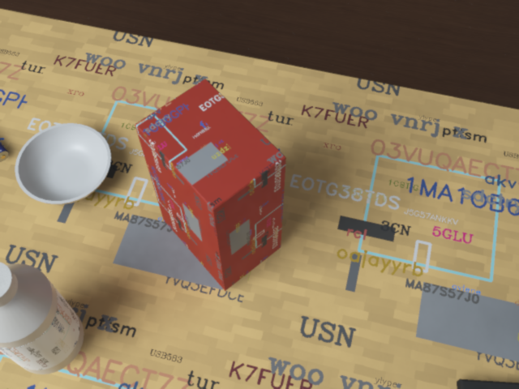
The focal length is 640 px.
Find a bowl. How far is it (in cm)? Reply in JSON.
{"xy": [62, 164], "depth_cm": 63.9}
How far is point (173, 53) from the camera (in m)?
0.714
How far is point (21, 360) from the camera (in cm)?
50.1
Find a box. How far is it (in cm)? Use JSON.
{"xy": [215, 181], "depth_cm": 44.9}
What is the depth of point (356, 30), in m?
1.771
